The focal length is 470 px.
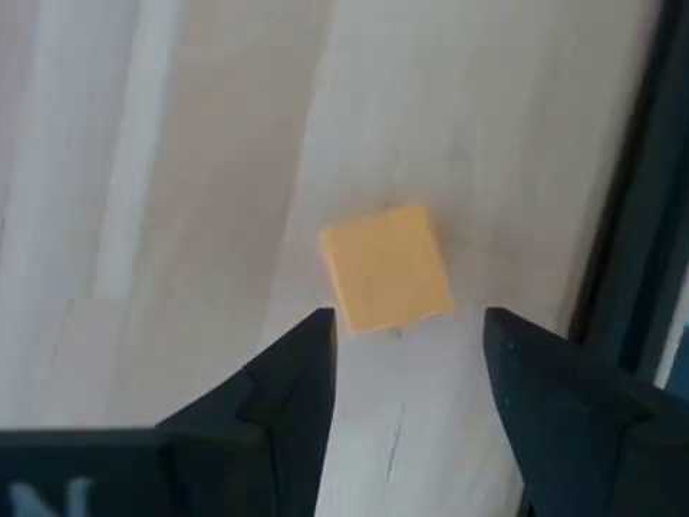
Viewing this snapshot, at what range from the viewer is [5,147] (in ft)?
0.509

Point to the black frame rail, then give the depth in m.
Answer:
(632, 216), 0.138 m

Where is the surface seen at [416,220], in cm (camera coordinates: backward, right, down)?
(-12.3, 1.9, -1.0)

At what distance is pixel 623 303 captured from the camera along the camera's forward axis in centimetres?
13.9

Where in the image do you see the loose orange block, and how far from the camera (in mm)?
[385,269], 124 mm

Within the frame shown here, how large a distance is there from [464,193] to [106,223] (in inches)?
4.67

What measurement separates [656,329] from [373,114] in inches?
4.31

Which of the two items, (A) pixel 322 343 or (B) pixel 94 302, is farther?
(B) pixel 94 302

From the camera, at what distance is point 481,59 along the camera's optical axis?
5.72 inches

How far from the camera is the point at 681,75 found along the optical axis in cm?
13.2

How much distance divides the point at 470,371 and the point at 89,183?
14.2 cm

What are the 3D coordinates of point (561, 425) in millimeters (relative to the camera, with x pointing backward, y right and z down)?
(-71, 34, 26)

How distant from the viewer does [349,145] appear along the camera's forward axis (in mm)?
150

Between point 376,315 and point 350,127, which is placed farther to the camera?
point 350,127

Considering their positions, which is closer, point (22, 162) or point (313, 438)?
point (313, 438)

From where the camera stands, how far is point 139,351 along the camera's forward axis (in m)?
0.160

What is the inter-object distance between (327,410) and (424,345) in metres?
0.065

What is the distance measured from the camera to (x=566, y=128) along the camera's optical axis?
146 millimetres

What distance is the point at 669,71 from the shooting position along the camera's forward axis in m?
0.134
